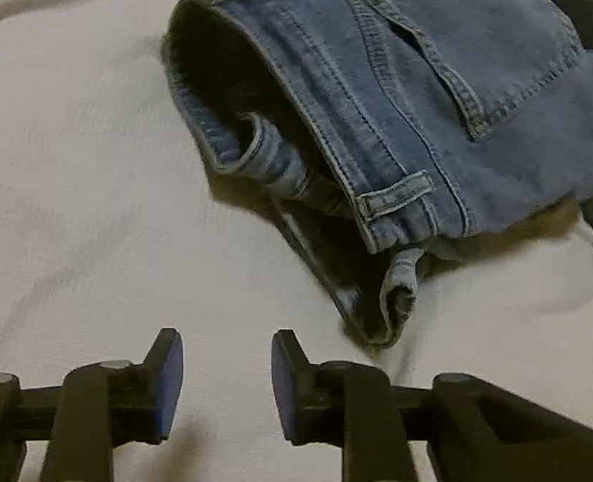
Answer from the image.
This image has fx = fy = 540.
In terms of distance from the camera, does the spot at pixel (x=192, y=371) exceed the spot at pixel (x=214, y=42)?
[1] No
[2] Yes

1

Is it the case that the spot at pixel (x=367, y=451) is closer to the camera than the spot at pixel (x=165, y=187)?
[1] Yes
[2] No

1

What distance is the spot at pixel (x=394, y=326) from the camera at?
[1] 31 millimetres
[2] 258 millimetres
[3] 127 millimetres
[4] 63 millimetres

2

How far is the spot at pixel (x=367, y=451) to the spot at pixel (x=457, y=388)?
[1] 12 millimetres
[2] 8 millimetres
[3] 29 millimetres
[4] 19 millimetres

3

The spot at pixel (x=453, y=91) or the spot at pixel (x=457, y=388), farther from camera?
[1] the spot at pixel (x=453, y=91)
[2] the spot at pixel (x=457, y=388)

1

Estimate the real-world distance between the spot at pixel (x=192, y=371) and the spot at pixel (x=453, y=91).
[1] 636 millimetres
[2] 193 millimetres
[3] 350 millimetres
[4] 106 millimetres

2

